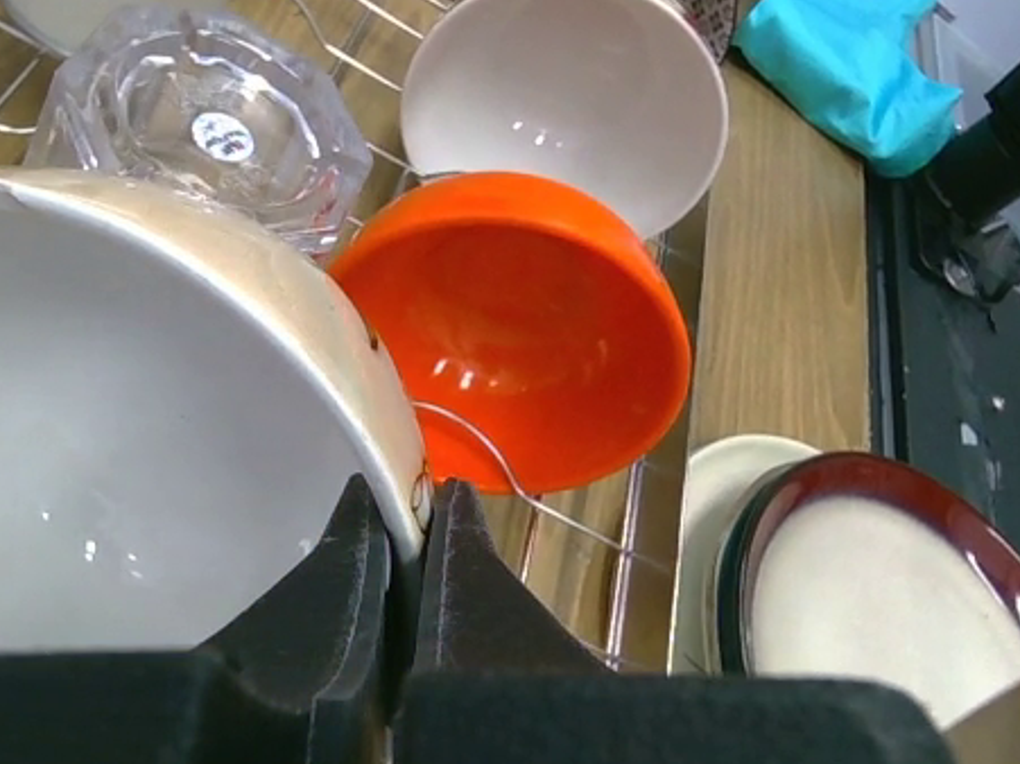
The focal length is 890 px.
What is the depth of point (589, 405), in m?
0.27
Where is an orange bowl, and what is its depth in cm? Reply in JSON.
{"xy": [521, 304], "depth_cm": 26.2}
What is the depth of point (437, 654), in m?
0.08
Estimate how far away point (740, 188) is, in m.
0.53
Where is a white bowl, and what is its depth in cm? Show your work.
Position in the image: (571, 75)
Edge pixels: (424, 41), (726, 128)
Span in pixels = √((726 - 424)² + (128 - 41)²) = 314 px
True span ≈ 10.6 cm
Depth = focal length × true span / span in pixels = 890 × 10.6 / 314 = 30.0 cm
